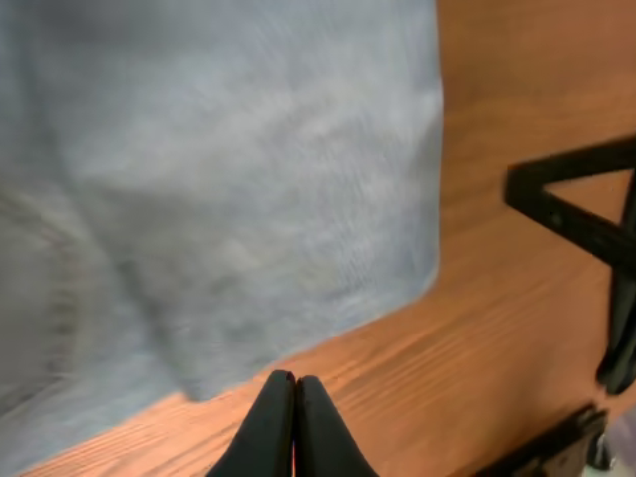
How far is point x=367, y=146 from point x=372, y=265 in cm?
About 8.0 centimeters.
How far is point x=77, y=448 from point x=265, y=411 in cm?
About 21.7 centimeters.
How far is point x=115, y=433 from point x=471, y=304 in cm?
About 27.2 centimeters.
